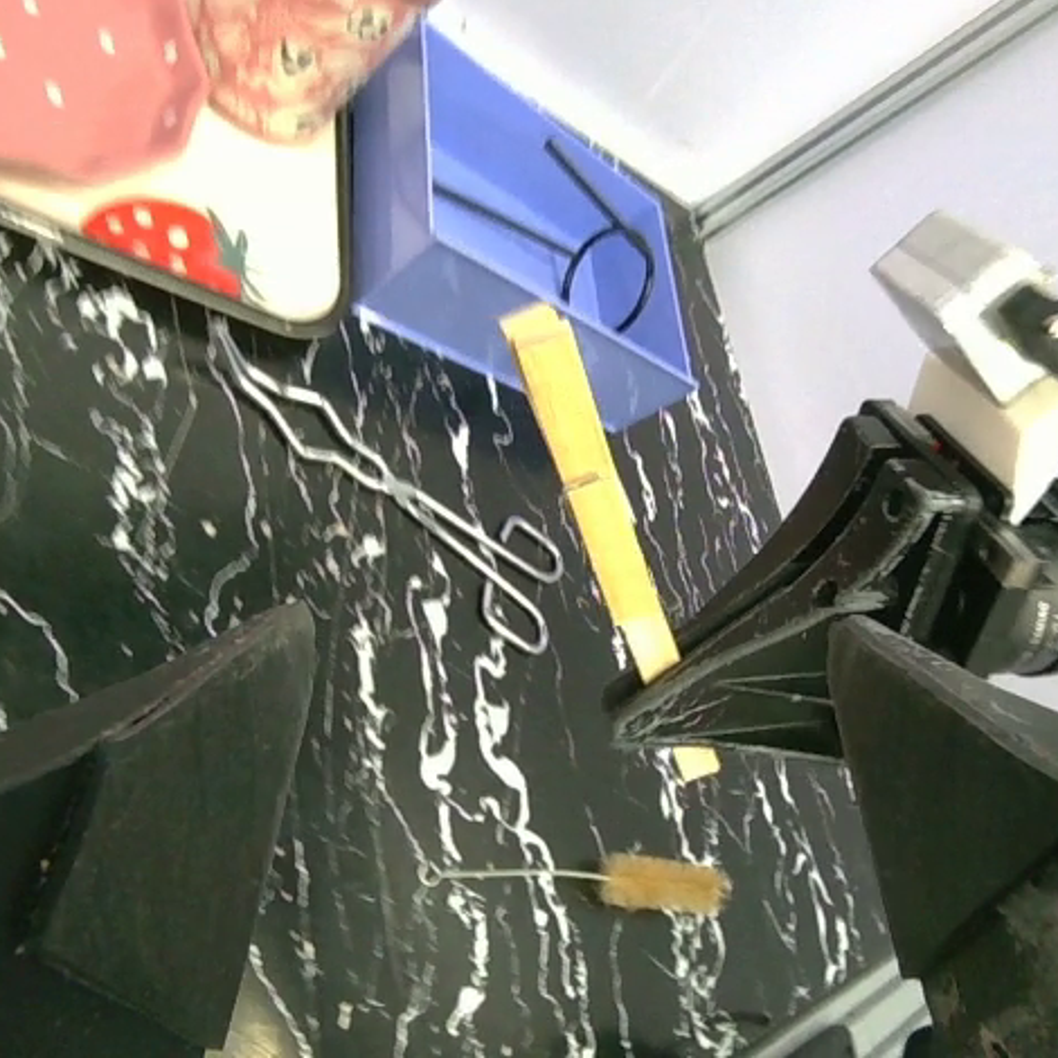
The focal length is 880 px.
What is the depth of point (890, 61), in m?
0.81
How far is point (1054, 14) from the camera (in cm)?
74.8
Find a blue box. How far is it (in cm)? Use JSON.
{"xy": [455, 169], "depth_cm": 59.1}
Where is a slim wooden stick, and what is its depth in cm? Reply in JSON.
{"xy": [541, 336], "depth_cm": 19.9}
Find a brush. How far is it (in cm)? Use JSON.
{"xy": [635, 883], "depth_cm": 45.9}
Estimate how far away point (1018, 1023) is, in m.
0.09
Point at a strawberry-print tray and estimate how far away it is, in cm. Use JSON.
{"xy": [230, 223], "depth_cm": 42.8}
